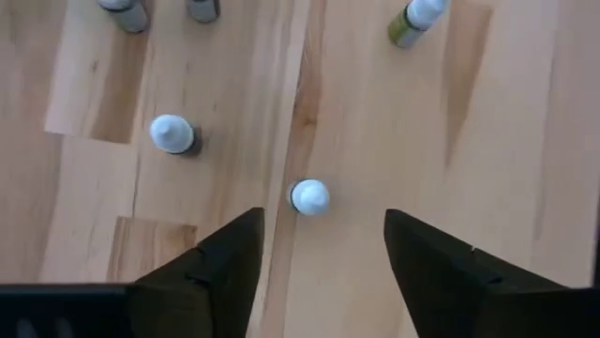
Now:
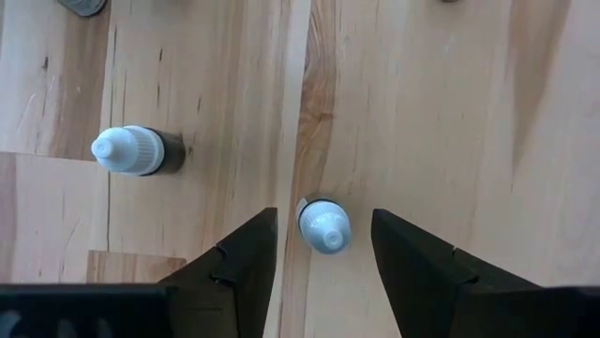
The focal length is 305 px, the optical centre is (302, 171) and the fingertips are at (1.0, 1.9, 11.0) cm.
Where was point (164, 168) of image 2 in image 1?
[190, 150]
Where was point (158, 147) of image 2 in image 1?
[191, 133]
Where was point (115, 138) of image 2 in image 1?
[169, 122]
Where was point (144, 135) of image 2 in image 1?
[184, 123]
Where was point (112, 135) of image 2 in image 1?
[166, 120]
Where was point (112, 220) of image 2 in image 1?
[138, 192]
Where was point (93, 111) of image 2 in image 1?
[129, 106]
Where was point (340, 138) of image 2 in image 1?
[322, 138]
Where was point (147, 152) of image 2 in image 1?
[186, 135]
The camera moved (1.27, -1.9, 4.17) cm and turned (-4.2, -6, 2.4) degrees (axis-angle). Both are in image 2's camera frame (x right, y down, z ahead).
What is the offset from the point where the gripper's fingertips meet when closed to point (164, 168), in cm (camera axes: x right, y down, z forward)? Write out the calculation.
In image 1: (190, 150)
Lens distortion: small
With the camera's turn undone = (190, 150) rotated by (4.2, 6, -2.4) degrees = (223, 132)
Parallax in x = 223 - 164 = 59 px
Pixels from centre = 223 - 302 = -79 px
Depth = (focal length * move right - pixels from centre * move ahead) / parallax = (305 * 1.27 - (-79) * 4.17) / 59 = (387.35 - (-329.43)) / 59 = 716.78 / 59 = 12.1 cm
Right of the camera = (x - centre x) * depth / focal length = (164 - 302) * 12.1 / 305 = -5.5 cm
Down from the camera = (y - centre y) * depth / focal length = (168 - 171) * 12.1 / 305 = -0.1 cm
Offset = (right, down, depth) - fingertips = (-5.5, -0.1, 12.1) - (1.0, 1.9, 11.0) = (-6.5, -2.0, 1.1) cm
Between the fingers? no
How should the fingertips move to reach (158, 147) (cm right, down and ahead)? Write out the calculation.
In image 1: (191, 133)
Lens distortion: small
With the camera's turn undone = (191, 133) rotated by (4.2, 6, -2.4) degrees = (223, 116)
Parallax in x = 223 - 158 = 65 px
Pixels from centre = 223 - 302 = -79 px
Depth = (focal length * move right - pixels from centre * move ahead) / parallax = (305 * 1.27 - (-79) * 4.17) / 65 = (387.35 - (-329.43)) / 65 = 716.78 / 65 = 11.0 cm
Right of the camera = (x - centre x) * depth / focal length = (158 - 302) * 11.0 / 305 = -5.2 cm
Down from the camera = (y - centre y) * depth / focal length = (147 - 171) * 11.0 / 305 = -0.9 cm
Offset = (right, down, depth) - fingertips = (-5.2, -0.9, 11.0) - (1.0, 1.9, 11.0) = (-6.2, -2.8, 0.0) cm
Between the fingers? no
